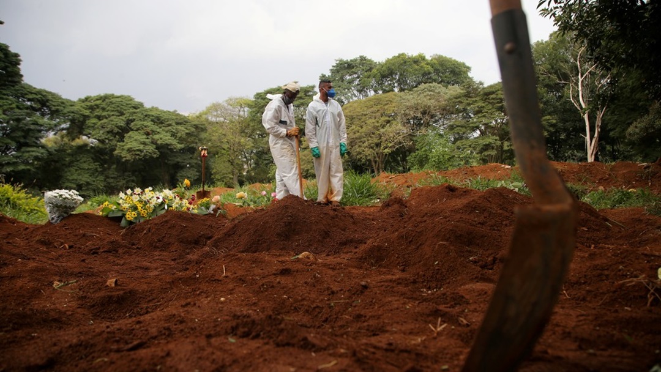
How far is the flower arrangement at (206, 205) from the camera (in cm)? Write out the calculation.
Endpoints: (194, 207), (216, 207)
Actual size ≈ 34.8 cm
Size in the image = 216 - 194 = 22 px
Focal length ≈ 440 px
Distance from the camera = focal length * actual size / size in the image = 440 * 34.8 / 22 = 696.0 cm
